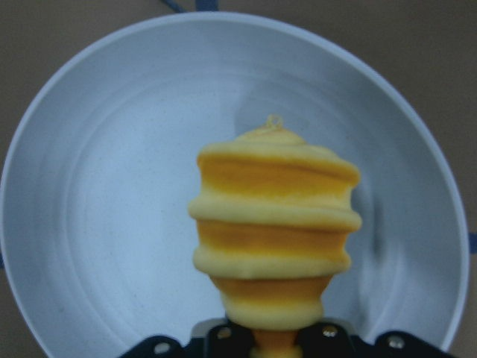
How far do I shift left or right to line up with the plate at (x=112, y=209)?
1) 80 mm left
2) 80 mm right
1

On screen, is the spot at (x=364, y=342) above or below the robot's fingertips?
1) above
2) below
2

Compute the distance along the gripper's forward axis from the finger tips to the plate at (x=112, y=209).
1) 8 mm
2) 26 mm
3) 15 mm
2

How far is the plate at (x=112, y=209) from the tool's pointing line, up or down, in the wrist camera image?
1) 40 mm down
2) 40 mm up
2

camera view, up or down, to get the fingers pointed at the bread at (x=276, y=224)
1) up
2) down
1

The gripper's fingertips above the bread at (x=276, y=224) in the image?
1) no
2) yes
1

